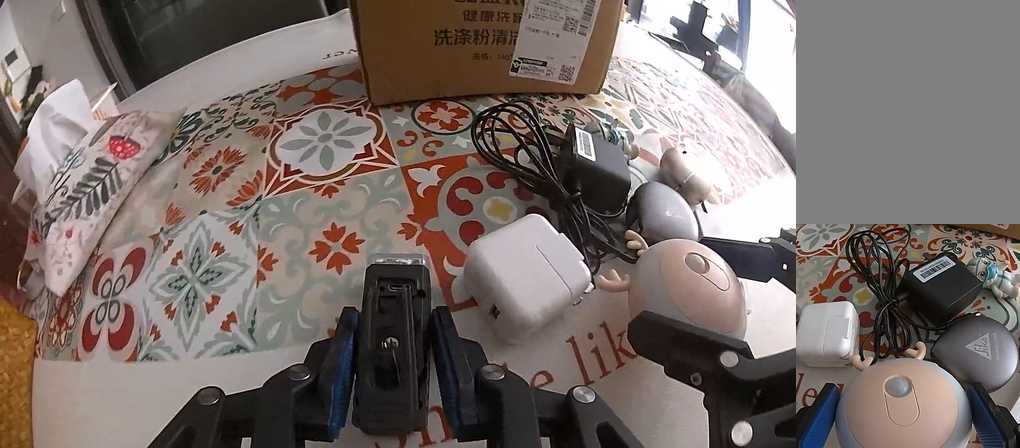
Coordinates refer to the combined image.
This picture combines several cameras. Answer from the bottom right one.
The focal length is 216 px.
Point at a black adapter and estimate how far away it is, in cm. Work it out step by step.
Position in the image: (941, 290)
Edge pixels: (918, 265), (963, 310)
Apparent size = √((963 - 918)² + (310 - 265)²) = 64 px
Real size ≈ 4.8 cm
Distance from the camera = focal length × real size / apparent size = 216 × 4.8 / 64 = 16.2 cm
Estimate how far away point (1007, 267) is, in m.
0.197
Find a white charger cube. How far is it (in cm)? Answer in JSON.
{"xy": [826, 333], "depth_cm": 14.0}
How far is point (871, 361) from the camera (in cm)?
15.2
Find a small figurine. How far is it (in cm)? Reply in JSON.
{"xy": [995, 278], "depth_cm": 16.7}
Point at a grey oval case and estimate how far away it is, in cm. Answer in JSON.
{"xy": [977, 355], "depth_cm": 12.8}
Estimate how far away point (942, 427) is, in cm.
8.6
